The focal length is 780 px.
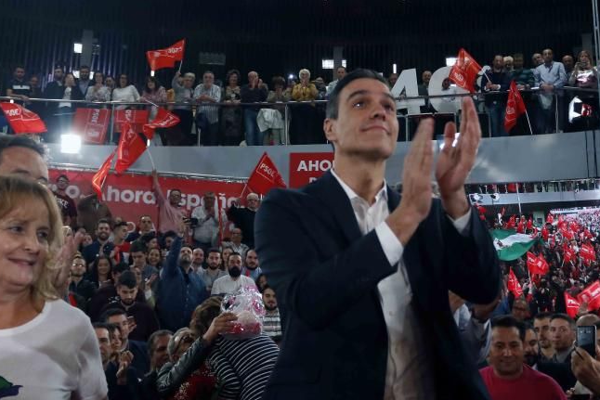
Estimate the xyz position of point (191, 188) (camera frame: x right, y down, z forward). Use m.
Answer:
(-1.40, -0.15, 10.24)

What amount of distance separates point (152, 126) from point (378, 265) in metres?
10.5

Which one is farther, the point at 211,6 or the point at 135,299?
the point at 211,6

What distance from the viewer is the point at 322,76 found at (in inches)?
693

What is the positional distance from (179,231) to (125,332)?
14.5ft

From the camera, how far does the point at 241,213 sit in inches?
368

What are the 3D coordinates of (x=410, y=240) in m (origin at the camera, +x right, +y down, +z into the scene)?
(0.24, 0.09, 1.68)

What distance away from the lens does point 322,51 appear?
18364 mm

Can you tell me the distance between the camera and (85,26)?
17.5m

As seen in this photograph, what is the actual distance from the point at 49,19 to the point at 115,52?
4.96 ft

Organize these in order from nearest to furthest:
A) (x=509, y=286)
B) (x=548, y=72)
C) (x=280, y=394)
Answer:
(x=280, y=394), (x=509, y=286), (x=548, y=72)

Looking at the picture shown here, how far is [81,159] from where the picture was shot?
1147 centimetres

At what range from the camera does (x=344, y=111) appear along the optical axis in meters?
1.82

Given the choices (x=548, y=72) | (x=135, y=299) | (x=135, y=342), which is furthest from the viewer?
(x=548, y=72)

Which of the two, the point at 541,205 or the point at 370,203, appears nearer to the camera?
the point at 370,203

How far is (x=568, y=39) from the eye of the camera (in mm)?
17175

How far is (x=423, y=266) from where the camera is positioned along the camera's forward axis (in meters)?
1.66

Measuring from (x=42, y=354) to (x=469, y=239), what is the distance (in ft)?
3.19

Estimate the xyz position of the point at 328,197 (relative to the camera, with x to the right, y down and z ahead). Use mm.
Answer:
(63, -6, 1718)

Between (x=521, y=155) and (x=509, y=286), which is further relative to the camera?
(x=521, y=155)

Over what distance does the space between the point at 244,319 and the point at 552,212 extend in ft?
20.5

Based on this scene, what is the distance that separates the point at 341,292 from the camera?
1404mm

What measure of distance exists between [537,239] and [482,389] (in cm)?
773
